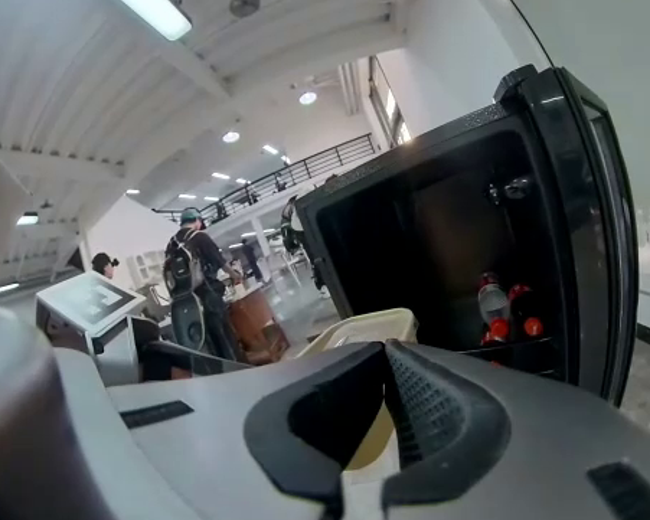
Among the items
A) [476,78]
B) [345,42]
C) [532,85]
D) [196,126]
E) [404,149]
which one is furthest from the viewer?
[196,126]

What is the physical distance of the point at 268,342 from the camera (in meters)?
2.400

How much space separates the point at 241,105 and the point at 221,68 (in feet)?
1.586

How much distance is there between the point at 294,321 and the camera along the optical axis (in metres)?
2.703

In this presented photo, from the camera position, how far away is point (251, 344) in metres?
2.432

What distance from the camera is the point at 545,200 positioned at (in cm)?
16.8

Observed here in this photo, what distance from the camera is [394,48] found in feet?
5.787

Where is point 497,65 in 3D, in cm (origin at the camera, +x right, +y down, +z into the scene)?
(97.5, -117.8, 73.3)

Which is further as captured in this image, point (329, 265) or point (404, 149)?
point (329, 265)

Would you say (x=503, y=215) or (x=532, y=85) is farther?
(x=503, y=215)

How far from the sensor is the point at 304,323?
2.575 meters

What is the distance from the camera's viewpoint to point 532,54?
1.698 ft

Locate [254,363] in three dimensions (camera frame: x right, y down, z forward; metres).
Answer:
(-0.799, 1.130, 2.374)

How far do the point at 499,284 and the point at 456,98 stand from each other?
72.80 inches

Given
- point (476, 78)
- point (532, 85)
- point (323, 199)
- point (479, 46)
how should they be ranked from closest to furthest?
point (532, 85) → point (323, 199) → point (479, 46) → point (476, 78)

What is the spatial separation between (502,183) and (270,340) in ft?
8.414

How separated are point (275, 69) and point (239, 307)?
101.86 inches

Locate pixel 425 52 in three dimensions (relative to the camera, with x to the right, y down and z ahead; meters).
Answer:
(0.875, -2.048, 1.431)

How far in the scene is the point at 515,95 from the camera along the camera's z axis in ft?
0.462

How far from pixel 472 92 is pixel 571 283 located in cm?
178.5

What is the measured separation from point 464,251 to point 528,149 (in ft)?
1.430

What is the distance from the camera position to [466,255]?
0.549 m

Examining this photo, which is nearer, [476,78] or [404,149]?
[404,149]
